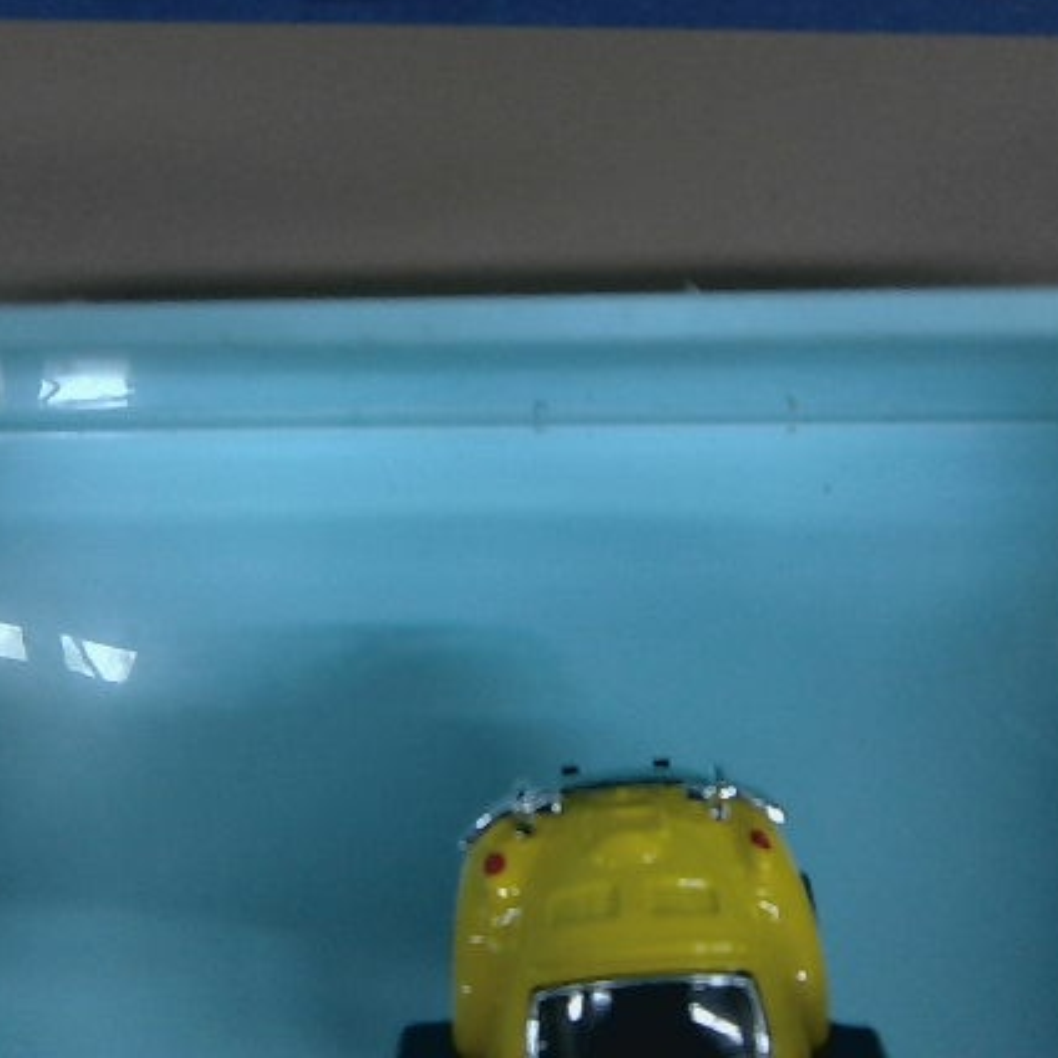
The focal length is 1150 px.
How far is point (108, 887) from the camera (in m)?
0.214
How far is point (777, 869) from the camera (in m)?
0.137
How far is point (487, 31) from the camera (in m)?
0.209
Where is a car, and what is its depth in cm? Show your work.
Position in the image: (640, 919)
Edges: (457, 908), (812, 908)
Apparent span = 812 - 457 = 355 px
Physical span ≈ 4.2 cm
Distance from the camera = focal length * physical span / apparent span = 1150 * 4.2 / 355 = 13.6 cm
